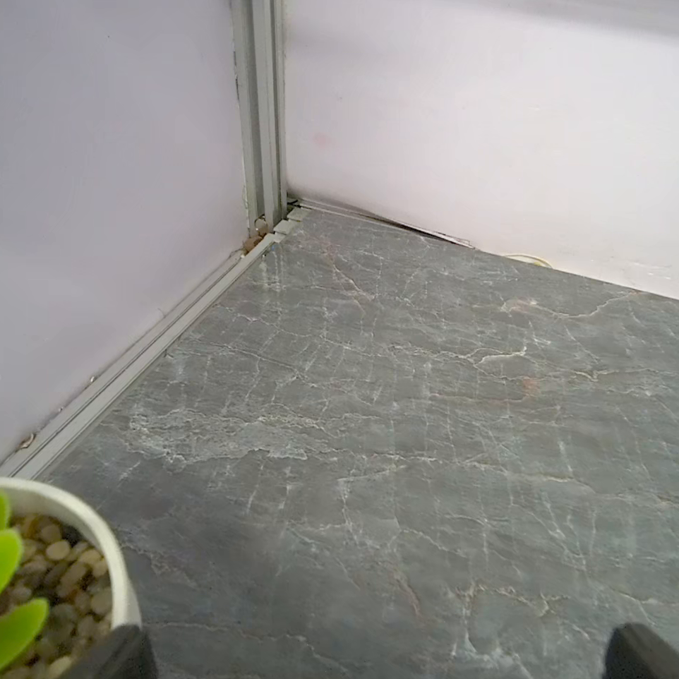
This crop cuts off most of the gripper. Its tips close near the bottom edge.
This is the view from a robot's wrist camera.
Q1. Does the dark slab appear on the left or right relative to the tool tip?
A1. Right

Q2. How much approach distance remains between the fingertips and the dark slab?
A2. 0.150 meters

